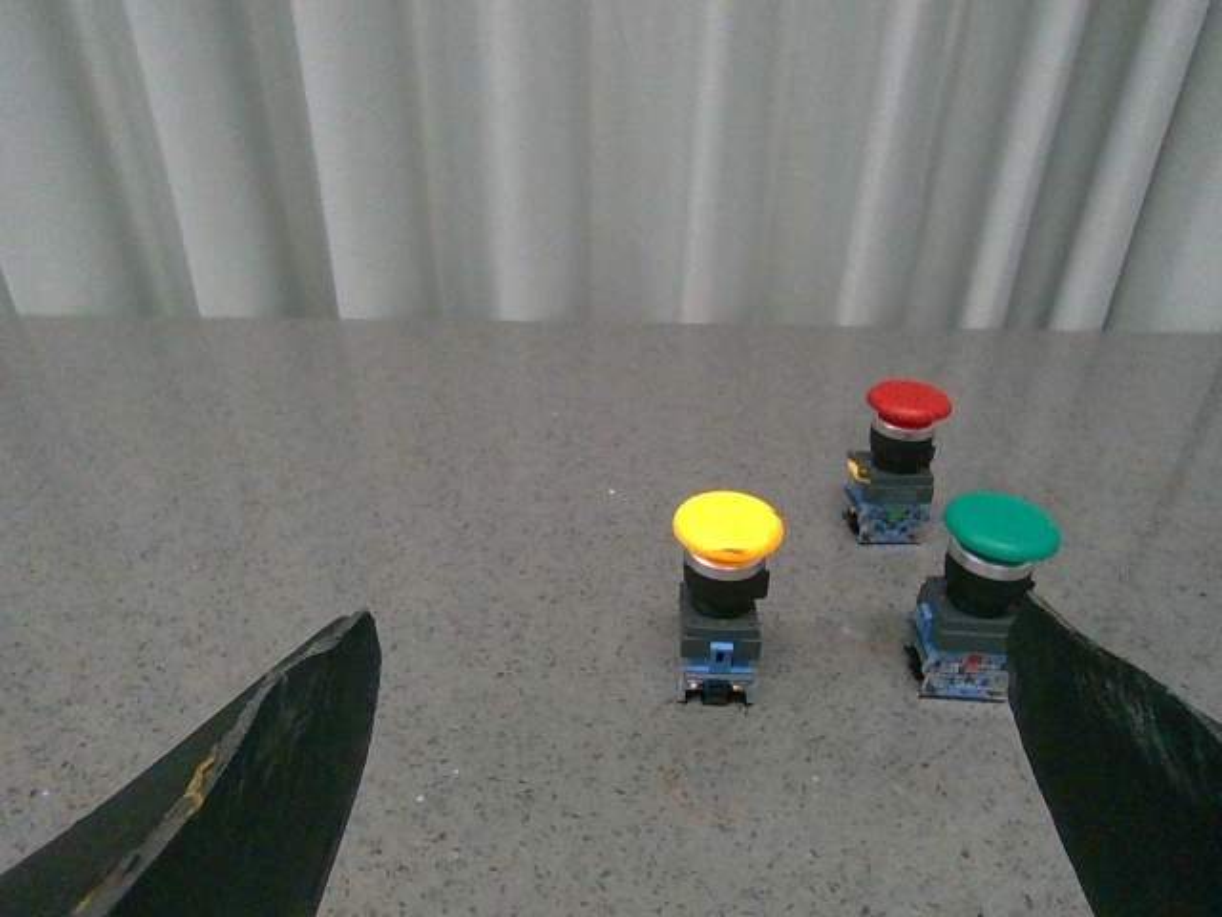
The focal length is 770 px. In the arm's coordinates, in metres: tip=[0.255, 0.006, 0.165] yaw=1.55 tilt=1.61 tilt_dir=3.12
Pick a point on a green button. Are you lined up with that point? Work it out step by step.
Green button: pixel (984, 598)
Going straight down, the gripper lands: below the image
Error right in the image ≈ 0.127 m
Error up in the image ≈ 0.140 m
Image right, in the arm's axes = (cos(yaw), sin(yaw)) = (cos(1.55), sin(1.55)) = (0.021, 1.000)
Image up, in the arm's axes = (-sin(yaw), cos(yaw)) = (-1.000, 0.021)
Move = error right * image right + error up * image up = 0.127 * (0.021, 1.000) + 0.140 * (-1.000, 0.021) = (-0.137, 0.130) m
Goal = tip + move = (0.255, 0.006) + (-0.137, 0.130) = (0.118, 0.136) m
Length of the move = sqrt((-0.137)^2 + 0.130^2) = 0.189 m
Lined up (within 0.02 m)? 0.189 >= 0.02, so no
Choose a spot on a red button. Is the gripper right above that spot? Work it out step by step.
Red button: pixel (898, 461)
Going straight down, the gripper lands: below the image
Error right in the image ≈ 0.130 m
Error up in the image ≈ 0.243 m
Image right, in the arm's axes = (cos(yaw), sin(yaw)) = (cos(1.55), sin(1.55)) = (0.021, 1.000)
Image up, in the arm's axes = (-sin(yaw), cos(yaw)) = (-1.000, 0.021)
Move = error right * image right + error up * image up = 0.130 * (0.021, 1.000) + 0.243 * (-1.000, 0.021) = (-0.240, 0.135) m
Goal = tip + move = (0.255, 0.006) + (-0.240, 0.135) = (0.015, 0.141) m
Length of the move = sqrt((-0.240)^2 + 0.135^2) = 0.275 m
Lined up (within 0.02 m)? 0.275 >= 0.02, so no
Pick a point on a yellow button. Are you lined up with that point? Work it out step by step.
Yellow button: pixel (726, 598)
Going straight down, the gripper lands: below the image
Error right in the image ≈ 0.033 m
Error up in the image ≈ 0.137 m
Image right, in the arm's axes = (cos(yaw), sin(yaw)) = (cos(1.55), sin(1.55)) = (0.021, 1.000)
Image up, in the arm's axes = (-sin(yaw), cos(yaw)) = (-1.000, 0.021)
Move = error right * image right + error up * image up = 0.033 * (0.021, 1.000) + 0.137 * (-1.000, 0.021) = (-0.136, 0.036) m
Goal = tip + move = (0.255, 0.006) + (-0.136, 0.036) = (0.119, 0.042) m
Length of the move = sqrt((-0.136)^2 + 0.036^2) = 0.141 m
Lined up (within 0.02 m)? 0.141 >= 0.02, so no
